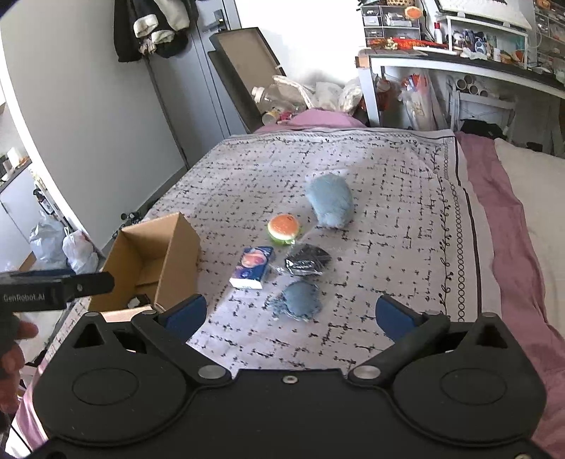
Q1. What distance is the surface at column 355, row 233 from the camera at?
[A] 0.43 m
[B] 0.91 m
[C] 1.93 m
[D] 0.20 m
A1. A

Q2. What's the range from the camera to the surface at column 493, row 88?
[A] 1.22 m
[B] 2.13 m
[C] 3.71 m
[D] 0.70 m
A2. D

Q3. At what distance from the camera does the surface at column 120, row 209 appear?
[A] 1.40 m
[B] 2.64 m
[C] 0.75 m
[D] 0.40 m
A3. A

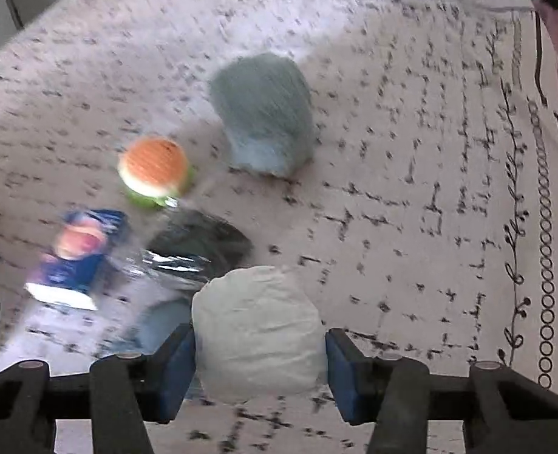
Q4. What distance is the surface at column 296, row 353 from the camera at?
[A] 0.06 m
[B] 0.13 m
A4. B

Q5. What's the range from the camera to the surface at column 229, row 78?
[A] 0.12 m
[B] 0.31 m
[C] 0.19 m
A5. B

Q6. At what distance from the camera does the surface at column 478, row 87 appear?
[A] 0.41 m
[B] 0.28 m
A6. A

